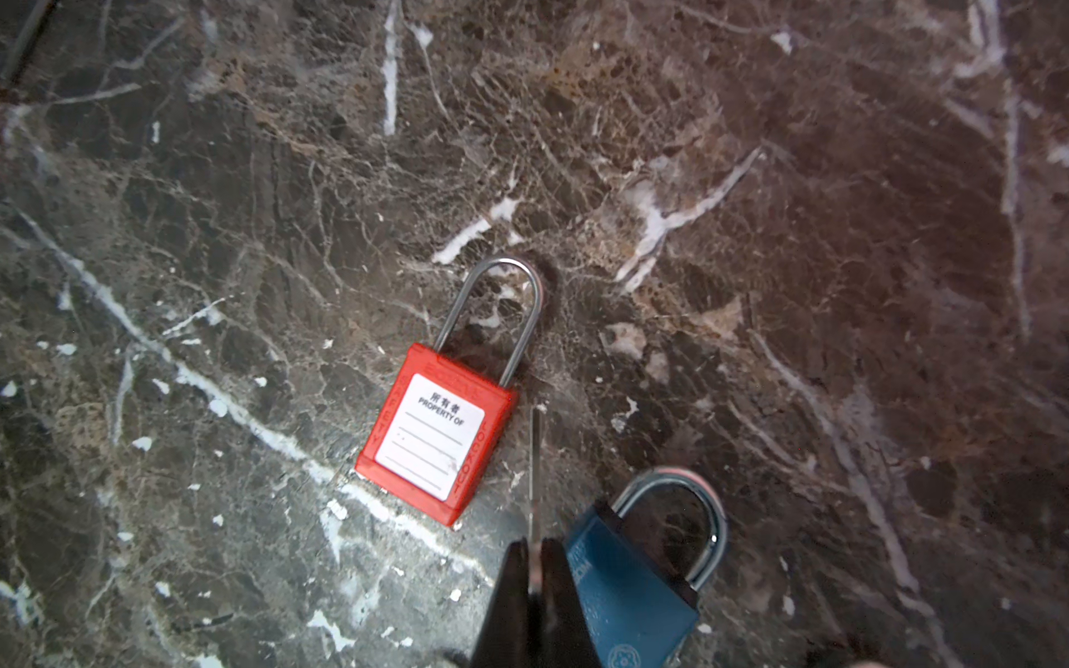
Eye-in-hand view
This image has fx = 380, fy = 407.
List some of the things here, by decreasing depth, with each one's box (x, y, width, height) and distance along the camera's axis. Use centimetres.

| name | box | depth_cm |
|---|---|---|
| red padlock | [356, 255, 189, 271] | 12.4 |
| blue padlock | [566, 466, 162, 202] | 11.8 |

